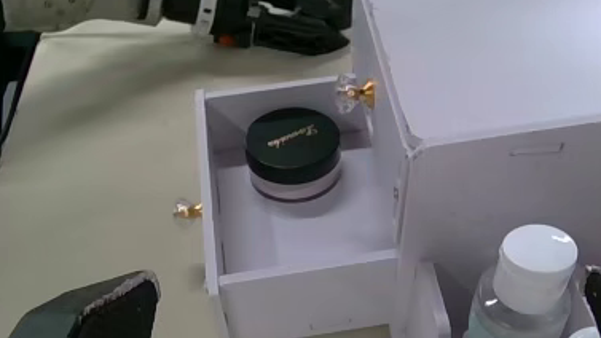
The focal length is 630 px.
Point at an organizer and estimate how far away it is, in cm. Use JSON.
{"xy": [547, 94], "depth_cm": 23.7}
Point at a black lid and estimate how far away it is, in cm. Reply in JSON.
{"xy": [292, 145], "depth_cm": 34.3}
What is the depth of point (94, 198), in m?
0.38
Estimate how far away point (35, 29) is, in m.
0.42
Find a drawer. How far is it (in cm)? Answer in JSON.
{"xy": [295, 270], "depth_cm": 26.4}
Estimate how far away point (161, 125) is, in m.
0.42
